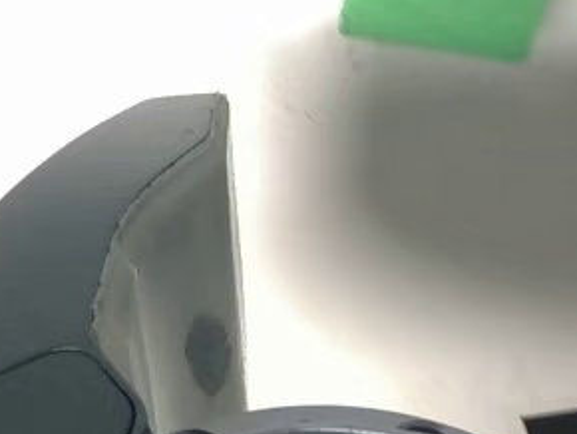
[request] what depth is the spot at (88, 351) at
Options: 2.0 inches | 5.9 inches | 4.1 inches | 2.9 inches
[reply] 2.9 inches
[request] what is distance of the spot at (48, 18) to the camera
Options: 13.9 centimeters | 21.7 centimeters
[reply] 21.7 centimeters
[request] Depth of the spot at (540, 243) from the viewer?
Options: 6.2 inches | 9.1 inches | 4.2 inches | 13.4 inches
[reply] 9.1 inches
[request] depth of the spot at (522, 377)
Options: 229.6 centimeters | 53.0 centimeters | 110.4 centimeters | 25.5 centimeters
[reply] 25.5 centimeters
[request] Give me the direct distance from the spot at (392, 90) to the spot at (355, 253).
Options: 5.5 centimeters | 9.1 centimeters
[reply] 5.5 centimeters
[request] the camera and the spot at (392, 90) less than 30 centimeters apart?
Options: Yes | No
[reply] Yes
